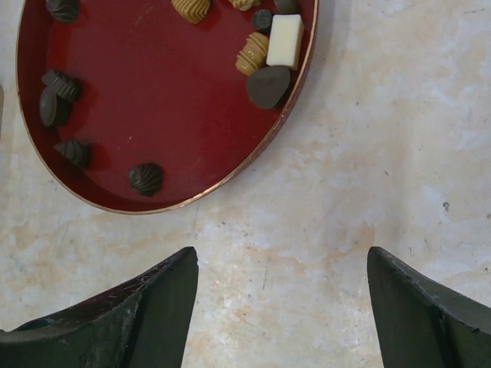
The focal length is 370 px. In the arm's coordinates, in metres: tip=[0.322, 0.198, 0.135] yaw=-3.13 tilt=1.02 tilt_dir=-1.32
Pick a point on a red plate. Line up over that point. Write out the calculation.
Red plate: at (164, 113)
Spot straight below the gripper: (345, 250)
Gap right in the picture ≈ -0.154 m
Gap up in the picture ≈ 0.117 m
Picture right, in the arm's axes = (cos(yaw), sin(yaw)) = (cos(-3.13), sin(-3.13)) = (-1.000, -0.012)
Picture up, in the arm's axes = (-sin(yaw), cos(yaw)) = (0.012, -1.000)
Move = gap right × picture right + gap up × picture up = -0.154 × (-1.000, -0.012) + 0.117 × (0.012, -1.000) = (0.155, -0.115) m
Target = tip + move = (0.322, 0.198) + (0.155, -0.115) = (0.477, 0.083) m
Distance to move = √(0.155² + (-0.115)²) = 0.193 m
Lined up before moving (within 0.02 m)? 0.193 ≥ 0.02, so no
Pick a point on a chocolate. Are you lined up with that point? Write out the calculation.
Chocolate: at (146, 173)
Spot straight below the gripper: (345, 250)
Gap right in the picture ≈ -0.161 m
Gap up in the picture ≈ 0.063 m
Picture right, in the arm's axes = (cos(yaw), sin(yaw)) = (cos(-3.13), sin(-3.13)) = (-1.000, -0.012)
Picture up, in the arm's axes = (-sin(yaw), cos(yaw)) = (0.012, -1.000)
Move = gap right × picture right + gap up × picture up = -0.161 × (-1.000, -0.012) + 0.063 × (0.012, -1.000) = (0.162, -0.061) m
Target = tip + move = (0.322, 0.198) + (0.162, -0.061) = (0.484, 0.137) m
Distance to move = √(0.162² + (-0.061)²) = 0.173 m
Lined up (within 0.02 m)? 0.173 ≥ 0.02, so no
